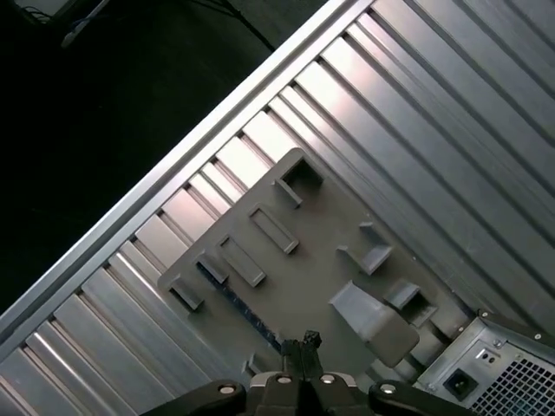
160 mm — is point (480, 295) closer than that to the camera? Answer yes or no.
no
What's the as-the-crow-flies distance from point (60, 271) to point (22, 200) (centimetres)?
roughly 102.8 cm
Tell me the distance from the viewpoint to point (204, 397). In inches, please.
Approximately 4.1 in.
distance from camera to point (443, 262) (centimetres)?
36.5 cm.
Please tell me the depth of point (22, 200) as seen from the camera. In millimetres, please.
1159 mm, roughly.
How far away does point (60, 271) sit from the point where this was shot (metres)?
It's roughly 0.360 m from the lens.
